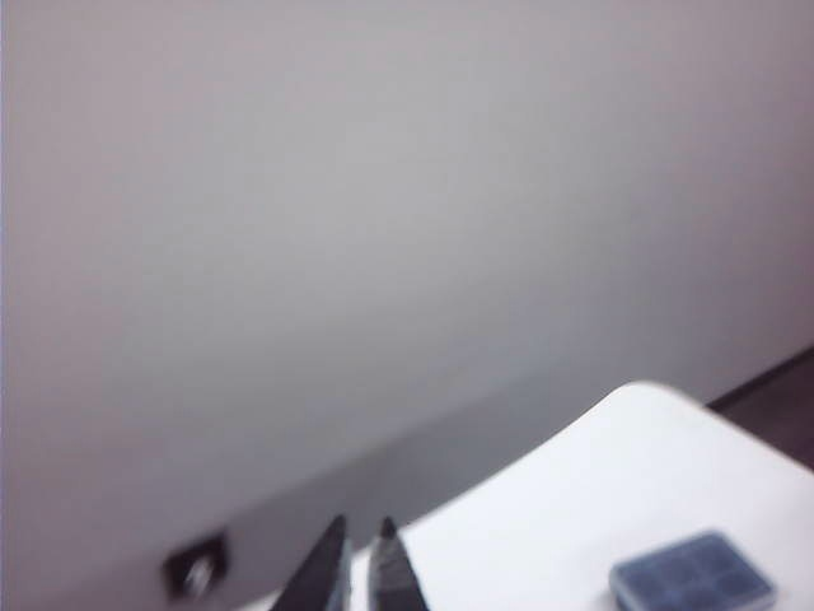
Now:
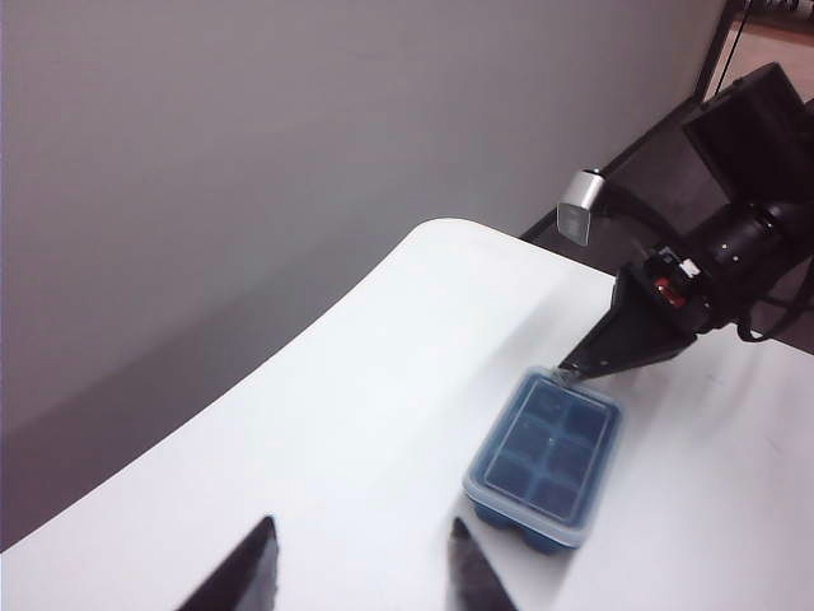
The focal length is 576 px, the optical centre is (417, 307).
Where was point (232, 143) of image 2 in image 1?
[480, 292]
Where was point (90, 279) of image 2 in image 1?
[368, 382]
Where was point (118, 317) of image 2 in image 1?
[378, 412]
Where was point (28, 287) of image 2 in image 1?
[331, 382]
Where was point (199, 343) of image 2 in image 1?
[426, 441]
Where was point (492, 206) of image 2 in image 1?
[710, 356]
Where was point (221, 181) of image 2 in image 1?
[468, 319]
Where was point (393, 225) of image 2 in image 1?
[603, 365]
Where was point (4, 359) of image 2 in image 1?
[304, 430]
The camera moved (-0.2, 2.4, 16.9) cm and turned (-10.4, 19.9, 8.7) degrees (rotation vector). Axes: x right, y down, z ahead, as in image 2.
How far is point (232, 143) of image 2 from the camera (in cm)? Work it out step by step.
Match in image 1: (480, 292)
Lens distortion: small
Without the rotation = (480, 292) rotated by (10.4, -19.9, -8.7) degrees = (265, 189)
Shift in y = 189 − 143 = 46 px
Pixels from centre = 189 − 307 = -118 px
Depth = (focal length × move down − pixels from centre × move ahead) / shift = (576 × 2.4 − (-118) × 16.9) / 46 = (1382.4 − (-1994.2)) / 46 = 3376.6 / 46 = 73.4 cm
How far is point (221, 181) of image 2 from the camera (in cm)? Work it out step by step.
Match in image 1: (468, 319)
Lens distortion: small
Without the rotation = (468, 319) rotated by (10.4, -19.9, -8.7) degrees = (257, 219)
Shift in y = 219 − 181 = 38 px
Pixels from centre = 219 − 307 = -88 px
Depth = (focal length × move down − pixels from centre × move ahead) / shift = (576 × 2.4 − (-88) × 16.9) / 38 = (1382.4 − (-1487.2)) / 38 = 2869.6 / 38 = 75.5 cm
